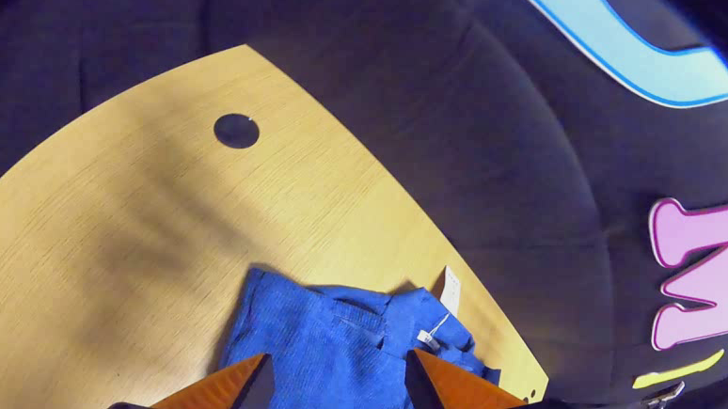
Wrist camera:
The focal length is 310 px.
Q1. Depth check: is the spot at pixel (292, 210) in front of the spot at pixel (183, 188) from the camera's point of view?
A1. no

Q2. What depth does the camera see the spot at pixel (181, 110) at? Use a full sentence.
A2. In this image, the depth of the spot at pixel (181, 110) is roughly 33.0 cm.

Q3. Compute the norm of the vector from the spot at pixel (512, 102) to the spot at pixel (183, 188). Use a full sentence.
A3. The vector from the spot at pixel (512, 102) to the spot at pixel (183, 188) has a length of 37.6 cm.

